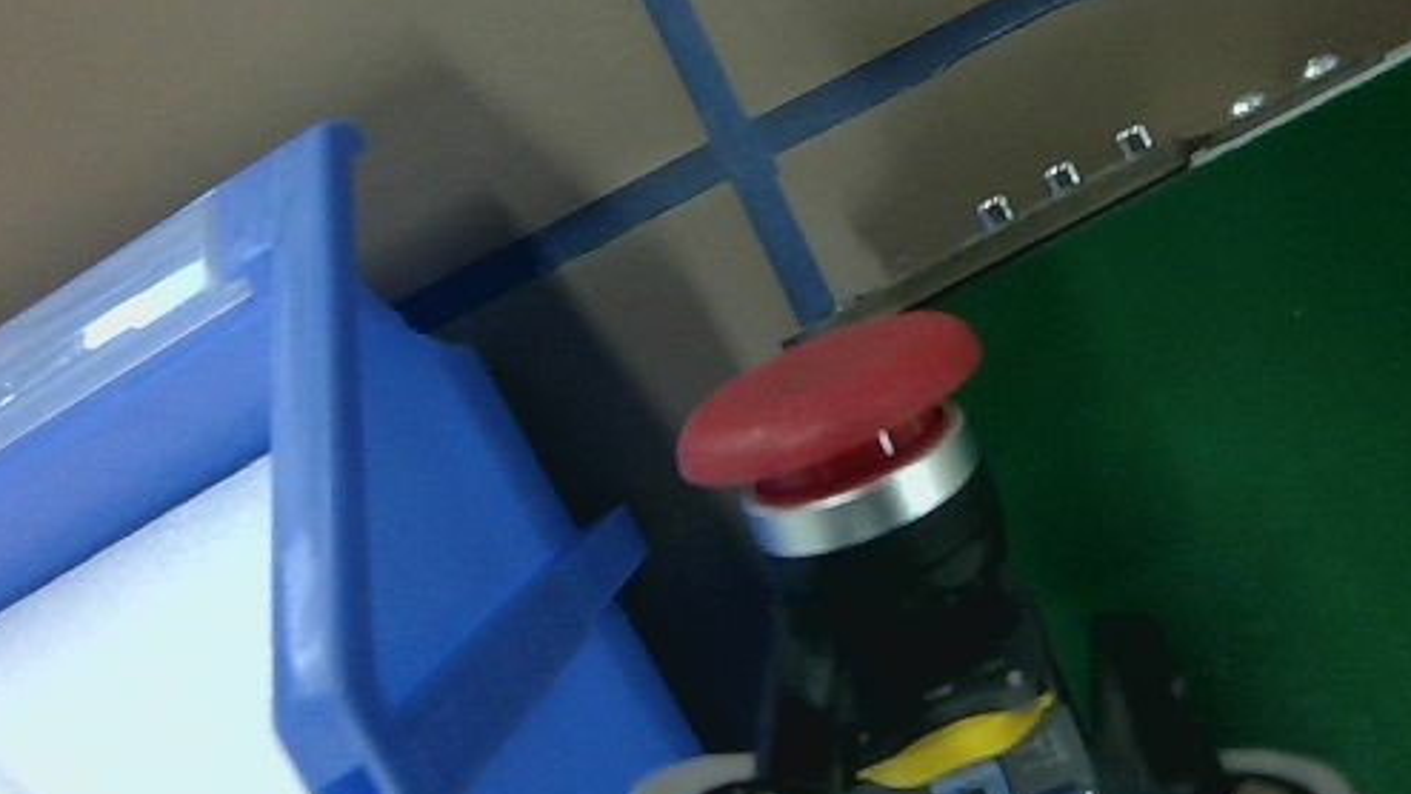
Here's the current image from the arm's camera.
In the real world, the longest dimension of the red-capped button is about 3.7 centimetres.
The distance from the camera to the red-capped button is 14.9 centimetres.
